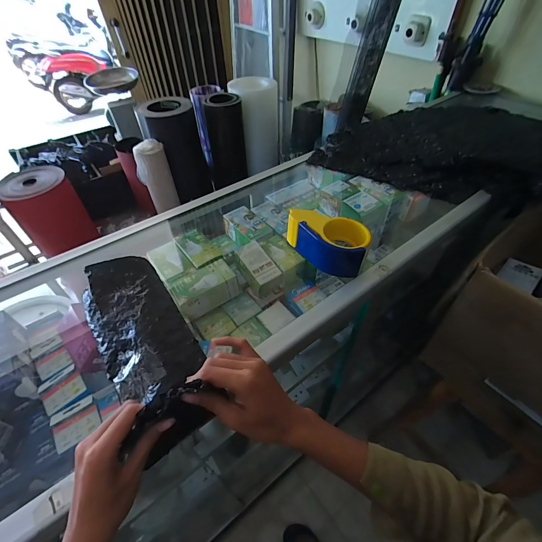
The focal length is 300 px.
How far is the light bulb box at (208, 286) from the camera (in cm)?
57.5
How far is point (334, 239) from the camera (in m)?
0.456
